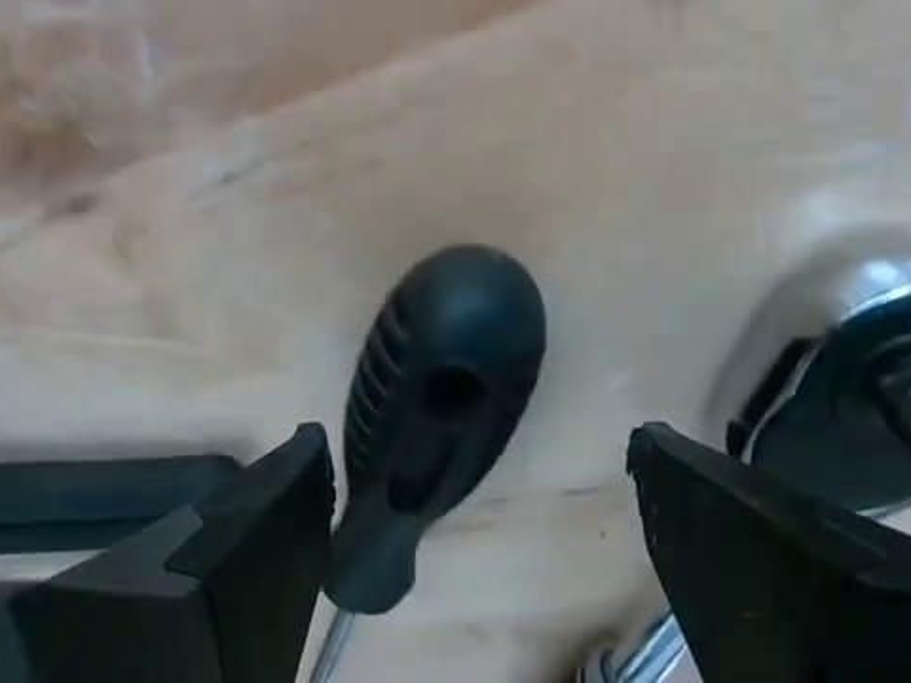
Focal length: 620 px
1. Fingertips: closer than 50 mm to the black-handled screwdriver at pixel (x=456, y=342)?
yes
